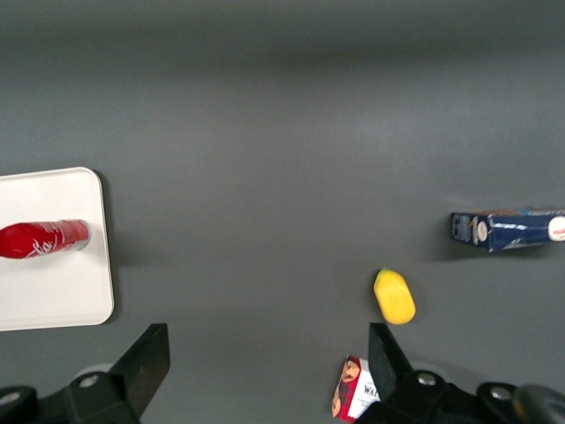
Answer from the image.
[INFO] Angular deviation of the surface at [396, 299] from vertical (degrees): 87
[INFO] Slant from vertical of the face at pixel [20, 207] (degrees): 90
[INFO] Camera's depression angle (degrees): 84
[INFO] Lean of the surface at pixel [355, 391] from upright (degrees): 87
